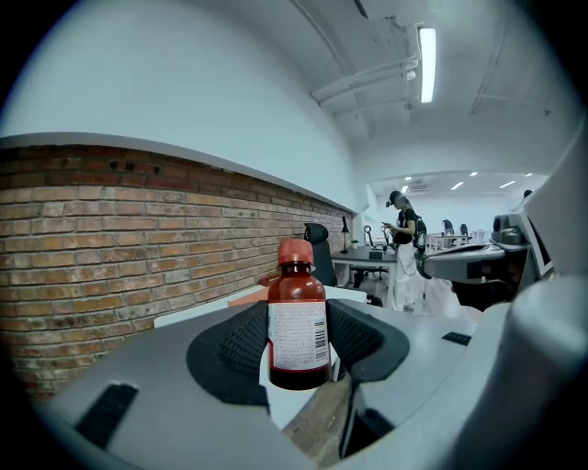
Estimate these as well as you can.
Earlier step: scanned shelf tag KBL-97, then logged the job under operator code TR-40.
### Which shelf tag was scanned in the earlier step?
KBL-97

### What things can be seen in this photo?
A bottle with a red cap held by a black gripper, a brick wall, desks, a black office chair, a desk lamp, a person standing and ceiling lights.

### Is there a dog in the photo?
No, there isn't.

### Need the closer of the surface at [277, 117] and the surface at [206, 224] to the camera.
surface at [206, 224]

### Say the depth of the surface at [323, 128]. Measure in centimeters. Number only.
146.4

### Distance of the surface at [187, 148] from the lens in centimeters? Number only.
40.1

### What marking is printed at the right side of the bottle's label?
There is a barcode made of dark lines on the white label.

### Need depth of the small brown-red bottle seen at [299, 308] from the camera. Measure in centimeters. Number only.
8.2

